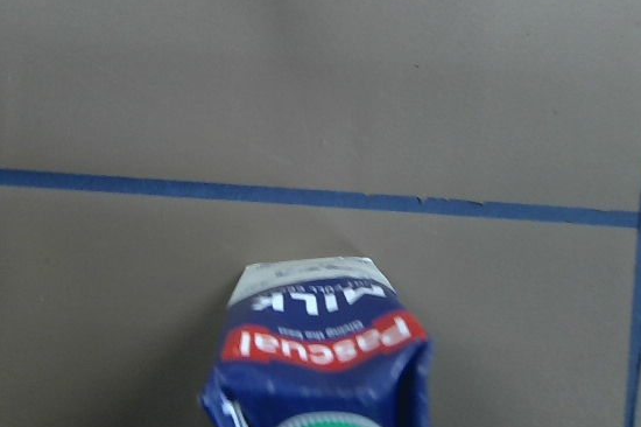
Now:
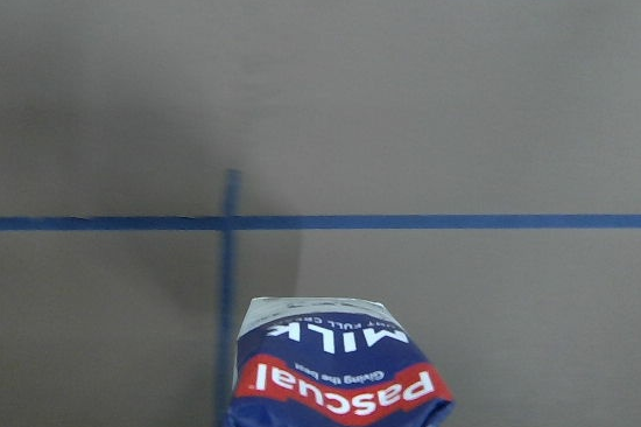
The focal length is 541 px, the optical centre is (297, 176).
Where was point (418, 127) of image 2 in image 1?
out of view
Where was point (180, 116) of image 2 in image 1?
[605, 92]
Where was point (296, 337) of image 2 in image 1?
moved
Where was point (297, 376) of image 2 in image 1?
moved
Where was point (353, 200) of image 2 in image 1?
out of view
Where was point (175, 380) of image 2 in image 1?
[576, 399]
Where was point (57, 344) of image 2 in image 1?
[444, 348]
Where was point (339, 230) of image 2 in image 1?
out of view
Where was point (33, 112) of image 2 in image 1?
[435, 76]
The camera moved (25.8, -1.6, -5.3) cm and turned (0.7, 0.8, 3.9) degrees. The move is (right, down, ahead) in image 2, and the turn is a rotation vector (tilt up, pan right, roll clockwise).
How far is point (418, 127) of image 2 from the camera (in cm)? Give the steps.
Same point in image 1: out of view, so can't triangulate
Depth ≈ 38.1 cm
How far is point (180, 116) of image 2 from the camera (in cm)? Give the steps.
Same point in image 1: (605, 92)
Lens distortion: small
Corrected for the turn = (605, 92) rotated by (-0.7, -0.8, -3.9) degrees = (588, 79)
Parallax in x = 588 - 180 = 408 px
Pixels from centre = 588 - 297 = 291 px
Depth = (focal length · move right - pixels from centre · move ahead) / parallax = (541 · 25.8 - 291 · (-5.3)) / 408 = (13957.8 - (-1542.3)) / 408 = 15500.1 / 408 = 38.0 cm
